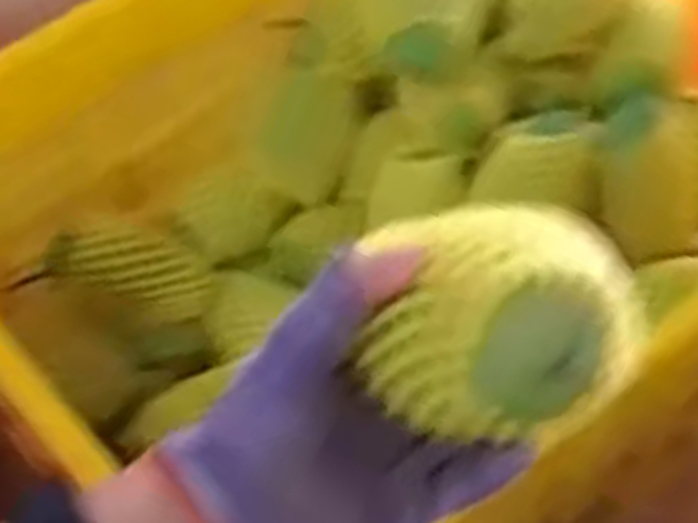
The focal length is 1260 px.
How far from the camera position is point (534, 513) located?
767 millimetres

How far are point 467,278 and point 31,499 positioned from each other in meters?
0.159

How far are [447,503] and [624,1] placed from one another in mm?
560

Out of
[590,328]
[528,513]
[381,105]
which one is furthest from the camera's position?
[381,105]

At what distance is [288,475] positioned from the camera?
43.0 centimetres

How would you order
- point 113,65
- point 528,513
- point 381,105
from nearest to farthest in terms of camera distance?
point 528,513 → point 113,65 → point 381,105

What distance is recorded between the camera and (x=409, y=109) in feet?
2.973

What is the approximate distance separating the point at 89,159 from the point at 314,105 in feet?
0.533

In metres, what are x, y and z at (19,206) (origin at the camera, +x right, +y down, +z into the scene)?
(-0.227, -0.037, 0.876)

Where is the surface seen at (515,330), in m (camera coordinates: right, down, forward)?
(0.054, 0.022, 0.405)

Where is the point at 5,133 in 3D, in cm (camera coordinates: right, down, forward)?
(-22.0, -8.1, 82.1)

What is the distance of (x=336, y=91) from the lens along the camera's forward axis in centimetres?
89.1

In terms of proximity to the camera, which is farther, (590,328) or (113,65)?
(113,65)

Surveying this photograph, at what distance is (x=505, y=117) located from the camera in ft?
2.871

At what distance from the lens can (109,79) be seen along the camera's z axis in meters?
0.857

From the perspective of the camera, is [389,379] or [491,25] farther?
[491,25]

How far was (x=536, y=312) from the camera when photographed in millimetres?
406

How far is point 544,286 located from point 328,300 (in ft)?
0.237

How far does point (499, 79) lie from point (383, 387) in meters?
0.489

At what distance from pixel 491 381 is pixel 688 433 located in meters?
0.585

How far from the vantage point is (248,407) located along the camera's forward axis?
423 millimetres

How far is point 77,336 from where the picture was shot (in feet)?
2.888

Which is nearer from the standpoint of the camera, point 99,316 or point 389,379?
point 389,379
